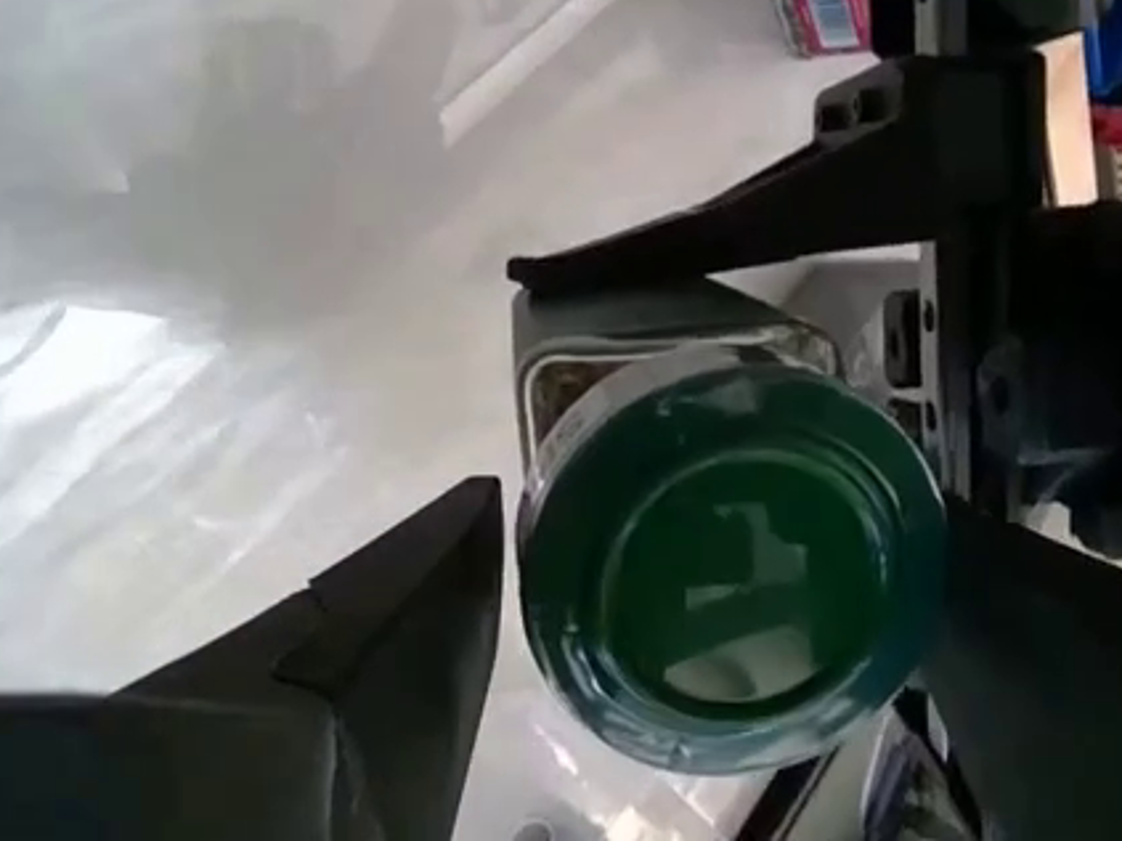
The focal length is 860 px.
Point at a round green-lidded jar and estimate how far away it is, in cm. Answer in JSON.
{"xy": [733, 508], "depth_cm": 8.4}
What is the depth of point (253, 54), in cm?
23.0
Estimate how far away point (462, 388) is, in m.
0.298
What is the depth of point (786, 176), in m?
0.150
